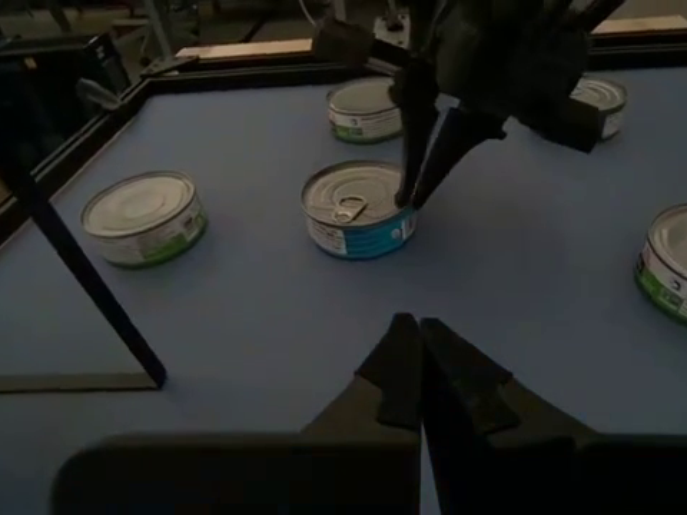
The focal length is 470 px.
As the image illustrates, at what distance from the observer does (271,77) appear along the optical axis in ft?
1.96

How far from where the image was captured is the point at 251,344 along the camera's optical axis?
29.0 centimetres

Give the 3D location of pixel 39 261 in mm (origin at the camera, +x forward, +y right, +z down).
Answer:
(384, -238, 3)

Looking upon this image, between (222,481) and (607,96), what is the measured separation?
468 millimetres

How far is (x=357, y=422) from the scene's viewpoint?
6.0 cm

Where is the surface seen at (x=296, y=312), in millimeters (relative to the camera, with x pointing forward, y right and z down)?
(303, -29, 36)

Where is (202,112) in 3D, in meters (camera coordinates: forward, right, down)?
(0.563, -0.165, -0.171)

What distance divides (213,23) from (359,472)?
4.14m

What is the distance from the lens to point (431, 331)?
0.316 feet

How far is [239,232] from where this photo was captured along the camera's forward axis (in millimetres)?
376

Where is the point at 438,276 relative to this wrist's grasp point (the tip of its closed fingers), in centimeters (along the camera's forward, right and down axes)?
(20.0, 4.5, -0.7)

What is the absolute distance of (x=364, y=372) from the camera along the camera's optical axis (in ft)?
0.25

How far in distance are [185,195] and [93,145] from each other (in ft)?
0.74

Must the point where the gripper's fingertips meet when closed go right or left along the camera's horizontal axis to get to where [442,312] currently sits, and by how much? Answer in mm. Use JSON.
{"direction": "right", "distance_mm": 43}

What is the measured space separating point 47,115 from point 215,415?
2.46m

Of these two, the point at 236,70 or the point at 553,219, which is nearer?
the point at 553,219

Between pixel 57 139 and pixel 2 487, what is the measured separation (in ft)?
8.08

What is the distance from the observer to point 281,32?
10.631ft

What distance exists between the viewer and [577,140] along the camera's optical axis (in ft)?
0.90

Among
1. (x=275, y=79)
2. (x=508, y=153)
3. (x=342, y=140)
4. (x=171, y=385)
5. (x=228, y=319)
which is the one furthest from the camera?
(x=275, y=79)

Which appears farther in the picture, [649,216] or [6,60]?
[6,60]

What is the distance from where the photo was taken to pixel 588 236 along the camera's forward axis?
0.32 metres

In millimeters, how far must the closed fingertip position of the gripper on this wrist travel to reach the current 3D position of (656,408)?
185

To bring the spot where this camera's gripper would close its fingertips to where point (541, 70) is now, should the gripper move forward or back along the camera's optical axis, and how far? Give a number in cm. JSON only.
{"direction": "forward", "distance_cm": 11.5}

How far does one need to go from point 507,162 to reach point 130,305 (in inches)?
12.62

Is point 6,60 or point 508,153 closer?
point 508,153

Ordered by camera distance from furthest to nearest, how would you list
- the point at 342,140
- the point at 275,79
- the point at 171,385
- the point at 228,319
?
the point at 275,79 → the point at 342,140 → the point at 228,319 → the point at 171,385
